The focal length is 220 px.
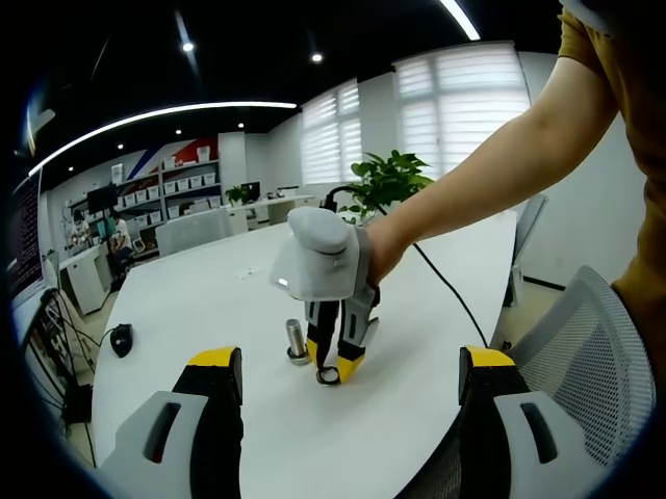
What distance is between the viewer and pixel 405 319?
1.186 ft

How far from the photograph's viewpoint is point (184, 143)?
10.424ft

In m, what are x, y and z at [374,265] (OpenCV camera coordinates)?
(0.031, 0.010, 0.215)

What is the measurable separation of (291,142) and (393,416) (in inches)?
185.83

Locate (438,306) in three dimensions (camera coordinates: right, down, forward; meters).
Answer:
(0.185, 0.099, 0.391)

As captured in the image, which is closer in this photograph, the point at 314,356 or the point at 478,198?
the point at 478,198

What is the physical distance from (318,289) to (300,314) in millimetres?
252

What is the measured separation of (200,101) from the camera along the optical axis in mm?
2581

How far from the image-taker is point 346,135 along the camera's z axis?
9.891ft

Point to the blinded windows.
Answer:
(458, 99)

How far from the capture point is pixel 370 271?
217 millimetres

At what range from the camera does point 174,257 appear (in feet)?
2.586

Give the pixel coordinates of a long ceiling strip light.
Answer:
(157,113)

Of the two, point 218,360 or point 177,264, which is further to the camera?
point 177,264

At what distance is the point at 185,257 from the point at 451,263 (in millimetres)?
1021

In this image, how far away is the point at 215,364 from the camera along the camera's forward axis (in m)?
0.081

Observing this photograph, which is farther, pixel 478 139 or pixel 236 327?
pixel 478 139

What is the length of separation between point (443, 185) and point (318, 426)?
285mm

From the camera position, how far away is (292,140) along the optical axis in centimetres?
400.2
